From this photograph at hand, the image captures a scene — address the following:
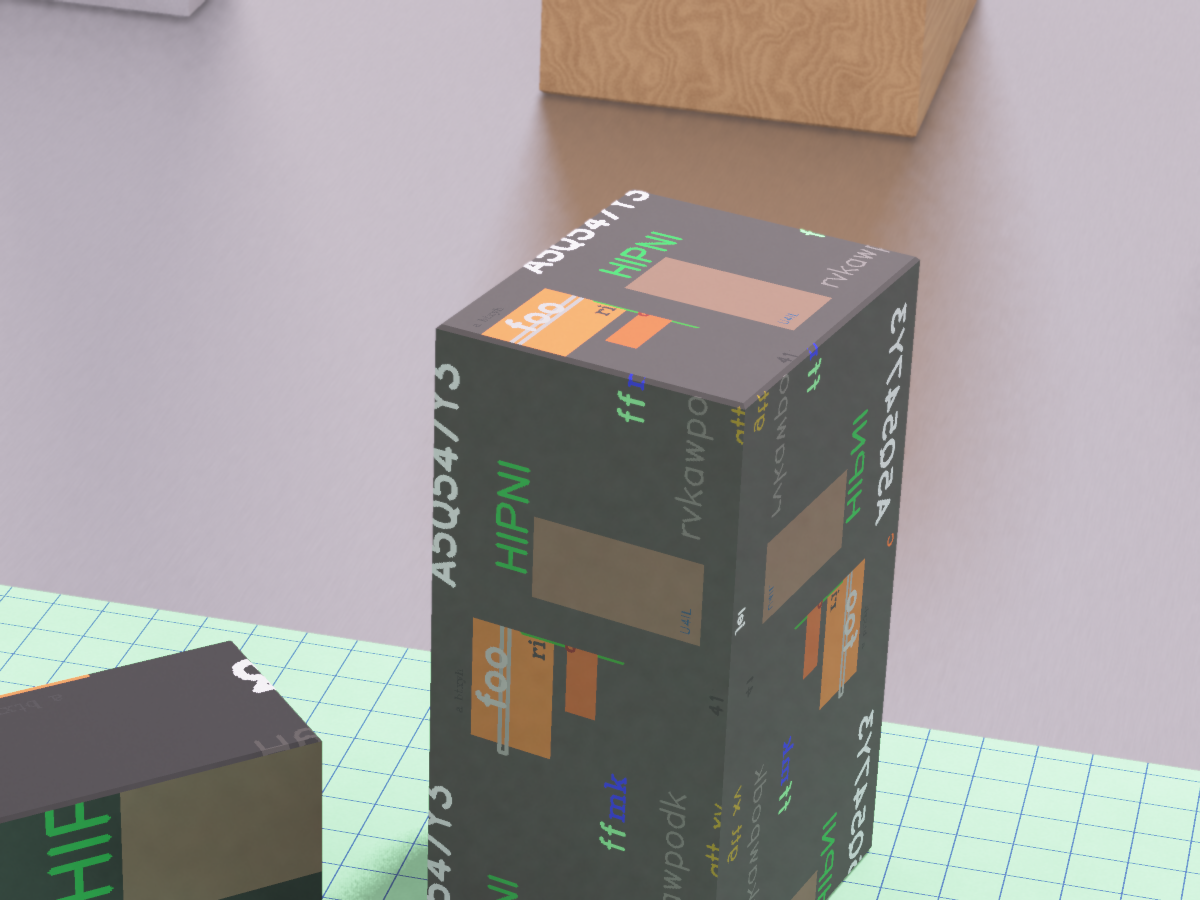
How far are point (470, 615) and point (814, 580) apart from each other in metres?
0.067

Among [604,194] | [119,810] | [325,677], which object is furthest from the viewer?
[604,194]

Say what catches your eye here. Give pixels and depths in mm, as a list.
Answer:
- box (666,561): 652 mm

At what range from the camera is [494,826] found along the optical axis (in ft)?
2.289

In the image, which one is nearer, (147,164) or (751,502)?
(751,502)

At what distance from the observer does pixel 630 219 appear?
70.4cm

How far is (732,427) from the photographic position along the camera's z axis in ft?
2.076

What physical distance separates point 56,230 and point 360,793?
2494 millimetres

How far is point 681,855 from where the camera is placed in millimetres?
678

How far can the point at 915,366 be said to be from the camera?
9.882 ft

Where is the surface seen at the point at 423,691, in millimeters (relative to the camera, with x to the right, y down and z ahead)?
(-41, 56, 808)

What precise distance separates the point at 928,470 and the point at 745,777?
217.6cm

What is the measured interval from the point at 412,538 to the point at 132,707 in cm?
199.0

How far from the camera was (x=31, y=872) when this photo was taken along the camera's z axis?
0.686 metres

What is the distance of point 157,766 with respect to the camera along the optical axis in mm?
696

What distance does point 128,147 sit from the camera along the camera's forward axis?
3391 mm

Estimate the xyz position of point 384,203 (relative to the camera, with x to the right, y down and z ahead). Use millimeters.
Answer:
(-202, -231, 3290)
